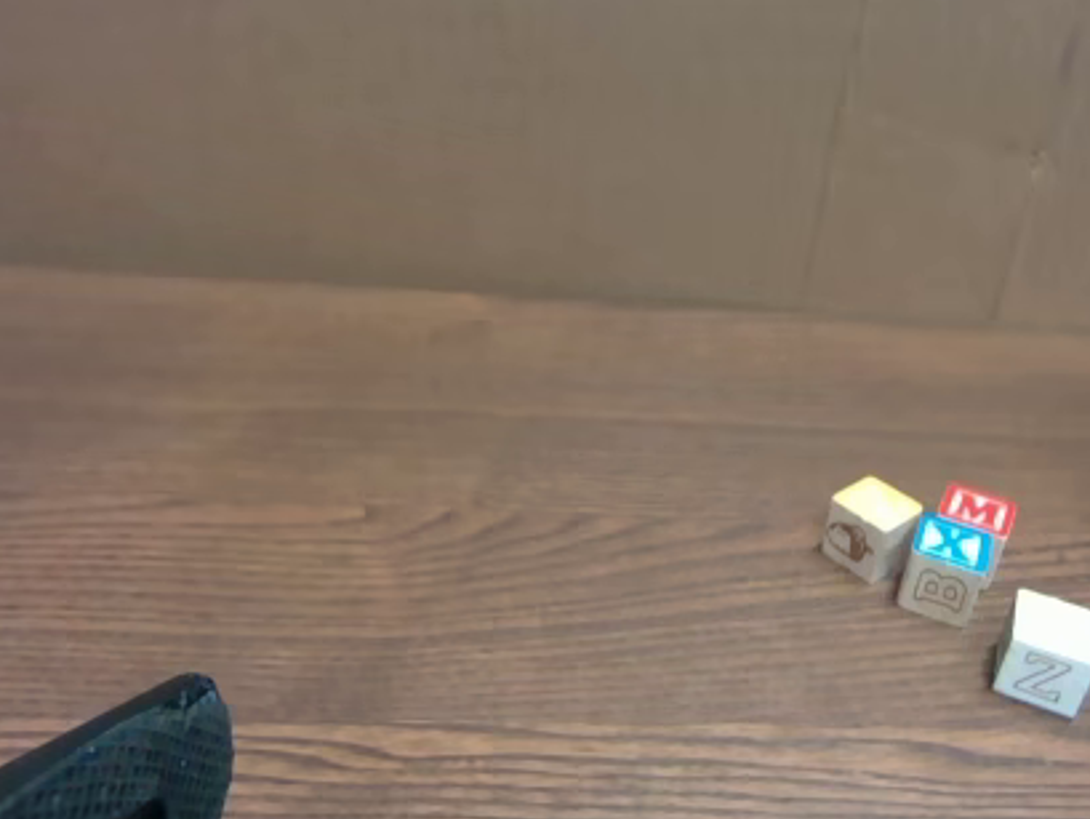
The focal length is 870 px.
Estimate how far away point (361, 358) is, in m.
0.516
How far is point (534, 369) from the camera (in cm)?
52.4
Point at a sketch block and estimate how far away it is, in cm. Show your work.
Pixel: (1051, 641)
Edge pixels: (1033, 703), (1066, 604)
Apparent span = √((1066 - 1033)² + (703 - 604)²) = 104 px
True span ≈ 3.9 cm
Depth = focal length × true span / apparent span = 870 × 3.9 / 104 = 32.6 cm
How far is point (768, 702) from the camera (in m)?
0.318
